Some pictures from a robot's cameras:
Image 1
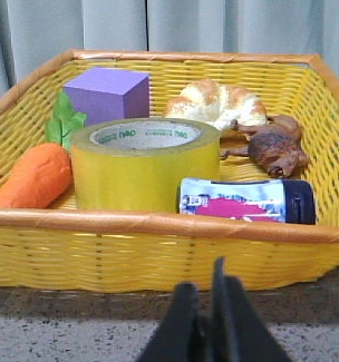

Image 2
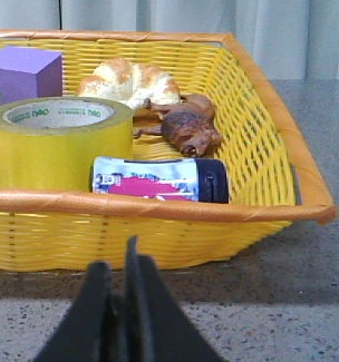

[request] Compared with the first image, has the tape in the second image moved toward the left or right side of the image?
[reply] left
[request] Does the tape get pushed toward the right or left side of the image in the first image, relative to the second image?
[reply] right
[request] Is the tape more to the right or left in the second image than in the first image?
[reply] left
